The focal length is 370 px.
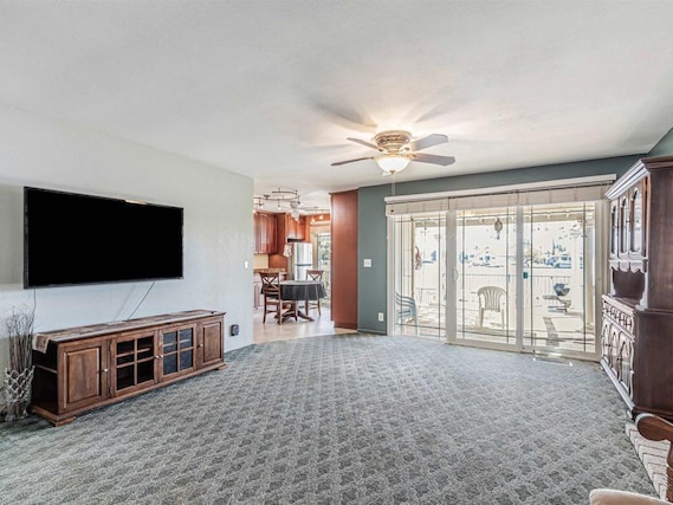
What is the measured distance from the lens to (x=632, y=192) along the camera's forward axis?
323 cm

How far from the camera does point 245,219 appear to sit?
543cm

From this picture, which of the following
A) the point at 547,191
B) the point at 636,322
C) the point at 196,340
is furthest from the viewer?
the point at 547,191

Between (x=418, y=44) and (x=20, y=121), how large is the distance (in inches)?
128

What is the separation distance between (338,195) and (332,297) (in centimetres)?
187

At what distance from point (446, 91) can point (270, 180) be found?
3.58m

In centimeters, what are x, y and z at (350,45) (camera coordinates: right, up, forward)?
(8, 118, 211)

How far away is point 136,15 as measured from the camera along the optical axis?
1.86m

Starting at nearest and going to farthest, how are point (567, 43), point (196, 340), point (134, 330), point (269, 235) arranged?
1. point (567, 43)
2. point (134, 330)
3. point (196, 340)
4. point (269, 235)

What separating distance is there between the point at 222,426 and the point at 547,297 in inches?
169

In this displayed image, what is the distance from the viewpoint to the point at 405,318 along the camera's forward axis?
19.8 ft

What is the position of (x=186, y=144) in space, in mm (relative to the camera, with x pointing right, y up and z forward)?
(-1624, 1164, 3987)

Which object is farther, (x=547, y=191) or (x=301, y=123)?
(x=547, y=191)

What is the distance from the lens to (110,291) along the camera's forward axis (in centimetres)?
369

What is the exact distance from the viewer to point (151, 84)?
2.60m

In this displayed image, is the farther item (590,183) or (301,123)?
(590,183)

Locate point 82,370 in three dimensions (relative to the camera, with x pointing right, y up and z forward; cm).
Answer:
(-205, -95, 298)

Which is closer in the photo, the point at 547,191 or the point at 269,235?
the point at 547,191

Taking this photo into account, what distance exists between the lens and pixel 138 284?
12.9 feet

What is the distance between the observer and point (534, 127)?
11.2 ft

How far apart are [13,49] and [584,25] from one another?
3.21 m

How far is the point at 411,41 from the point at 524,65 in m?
0.81

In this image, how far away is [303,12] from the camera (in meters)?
1.83
